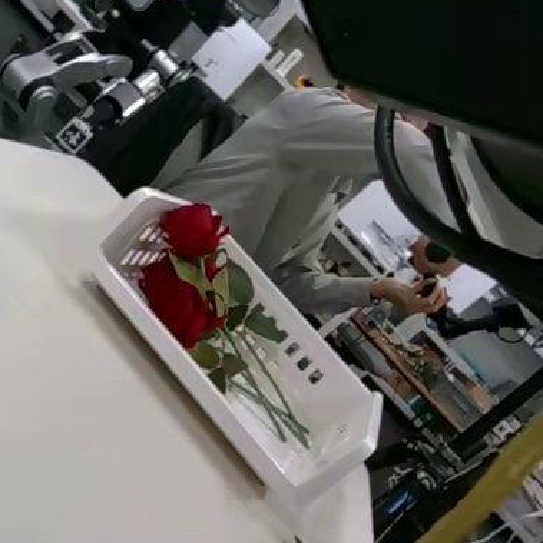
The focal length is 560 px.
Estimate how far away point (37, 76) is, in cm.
188.8
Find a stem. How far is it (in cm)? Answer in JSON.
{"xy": [225, 333], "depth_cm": 69.0}
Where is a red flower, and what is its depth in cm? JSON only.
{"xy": [189, 231], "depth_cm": 66.5}
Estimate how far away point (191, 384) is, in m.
0.579
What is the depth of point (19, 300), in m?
0.502
